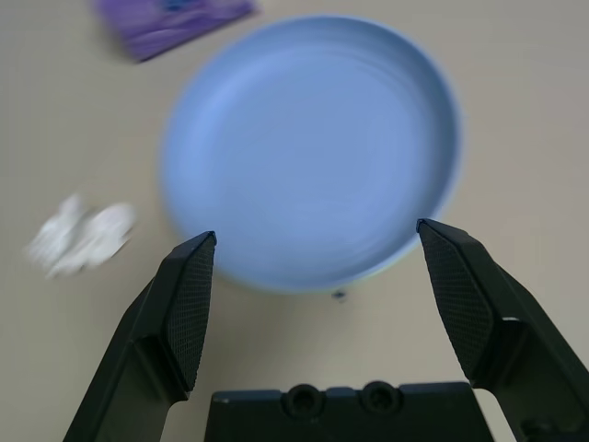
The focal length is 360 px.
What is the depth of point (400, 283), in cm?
22.9
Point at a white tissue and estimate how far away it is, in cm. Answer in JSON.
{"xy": [76, 239], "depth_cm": 26.6}
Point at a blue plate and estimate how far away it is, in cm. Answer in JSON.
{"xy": [311, 146], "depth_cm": 26.6}
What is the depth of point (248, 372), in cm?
22.1
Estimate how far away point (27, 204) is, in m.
0.282
